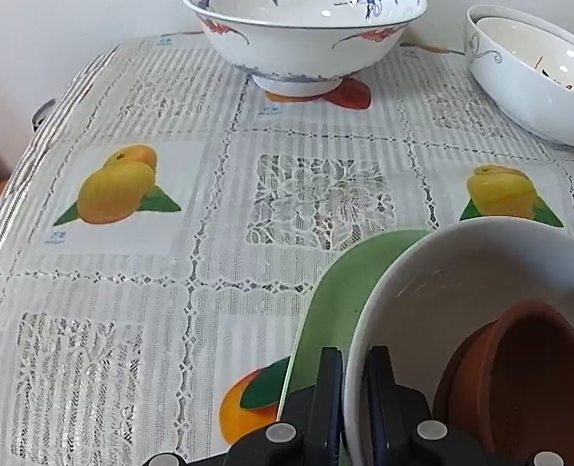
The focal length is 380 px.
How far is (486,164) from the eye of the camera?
0.780ft

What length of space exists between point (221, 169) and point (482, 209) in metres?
0.16

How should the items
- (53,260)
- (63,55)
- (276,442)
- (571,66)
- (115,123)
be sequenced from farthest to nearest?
(63,55), (571,66), (115,123), (53,260), (276,442)

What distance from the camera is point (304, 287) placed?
0.18m

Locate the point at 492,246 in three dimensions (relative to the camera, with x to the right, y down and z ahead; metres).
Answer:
(0.070, 0.004, 0.116)

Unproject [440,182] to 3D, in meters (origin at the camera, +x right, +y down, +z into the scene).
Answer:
(0.094, -0.032, 0.218)

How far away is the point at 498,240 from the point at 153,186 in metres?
0.19

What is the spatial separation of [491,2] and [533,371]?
38.8cm

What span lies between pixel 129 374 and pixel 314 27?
7.85 inches

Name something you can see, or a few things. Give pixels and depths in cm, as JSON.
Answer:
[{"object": "tablecloth", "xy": [112, 327], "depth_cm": 17.0}, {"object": "glossy white bowl", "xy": [488, 265], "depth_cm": 11.9}, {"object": "crane-painted bowl", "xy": [302, 13], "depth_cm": 31.2}]

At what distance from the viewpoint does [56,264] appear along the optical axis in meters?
0.19

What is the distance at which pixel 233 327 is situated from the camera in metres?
0.17

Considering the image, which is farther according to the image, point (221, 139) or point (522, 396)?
point (221, 139)

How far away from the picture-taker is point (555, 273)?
0.12m

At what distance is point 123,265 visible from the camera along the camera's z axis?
190 millimetres

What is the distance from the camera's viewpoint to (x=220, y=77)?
296mm

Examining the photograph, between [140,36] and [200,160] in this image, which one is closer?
[200,160]

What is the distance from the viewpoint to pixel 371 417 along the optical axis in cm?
7.9
